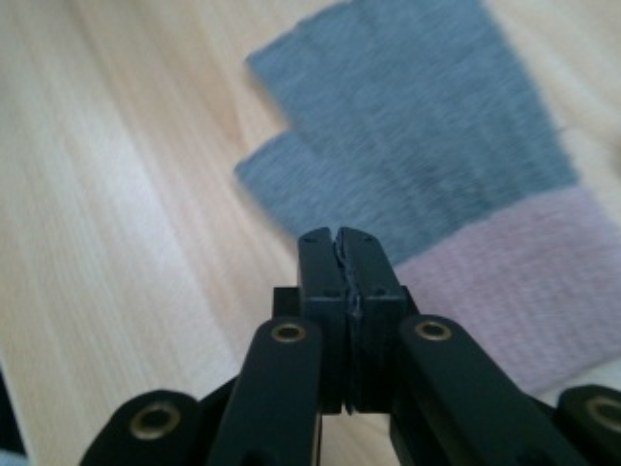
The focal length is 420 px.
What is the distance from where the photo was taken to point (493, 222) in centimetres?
14.6

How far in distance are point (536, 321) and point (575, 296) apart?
1.5 centimetres

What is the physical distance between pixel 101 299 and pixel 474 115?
152mm

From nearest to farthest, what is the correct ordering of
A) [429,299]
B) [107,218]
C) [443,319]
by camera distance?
[443,319], [429,299], [107,218]

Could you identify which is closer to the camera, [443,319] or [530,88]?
[443,319]

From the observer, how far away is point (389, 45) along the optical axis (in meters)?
0.161

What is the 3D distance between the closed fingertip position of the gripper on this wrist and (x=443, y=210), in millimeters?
55

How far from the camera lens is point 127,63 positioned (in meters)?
0.182

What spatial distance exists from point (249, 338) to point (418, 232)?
69 millimetres

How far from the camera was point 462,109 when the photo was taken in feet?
0.500

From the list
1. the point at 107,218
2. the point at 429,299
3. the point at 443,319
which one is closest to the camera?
the point at 443,319

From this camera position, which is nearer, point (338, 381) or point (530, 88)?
point (338, 381)

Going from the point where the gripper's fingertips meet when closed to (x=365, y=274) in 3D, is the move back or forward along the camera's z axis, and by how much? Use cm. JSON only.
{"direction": "back", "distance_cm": 3.0}

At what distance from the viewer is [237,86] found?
0.563 feet

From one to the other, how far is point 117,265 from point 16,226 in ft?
0.165

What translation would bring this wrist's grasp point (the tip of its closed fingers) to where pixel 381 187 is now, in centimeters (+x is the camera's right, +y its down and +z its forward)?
(1.9, -2.3, 3.7)

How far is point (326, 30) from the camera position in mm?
166

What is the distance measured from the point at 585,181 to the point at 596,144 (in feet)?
0.048

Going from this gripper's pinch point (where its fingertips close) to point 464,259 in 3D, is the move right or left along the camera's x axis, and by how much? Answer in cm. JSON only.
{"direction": "right", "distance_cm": 4.6}

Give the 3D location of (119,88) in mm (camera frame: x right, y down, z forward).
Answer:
(-83, -63, 179)

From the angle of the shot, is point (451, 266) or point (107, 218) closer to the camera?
point (451, 266)

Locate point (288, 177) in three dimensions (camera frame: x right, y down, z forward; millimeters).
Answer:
(-8, -20, 152)

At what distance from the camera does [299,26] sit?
17.0 centimetres

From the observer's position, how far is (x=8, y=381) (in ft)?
0.498

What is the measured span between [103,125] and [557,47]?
0.598 ft

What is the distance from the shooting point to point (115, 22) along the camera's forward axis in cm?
18.9

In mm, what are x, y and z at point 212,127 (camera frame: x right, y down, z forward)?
(-39, -42, 168)
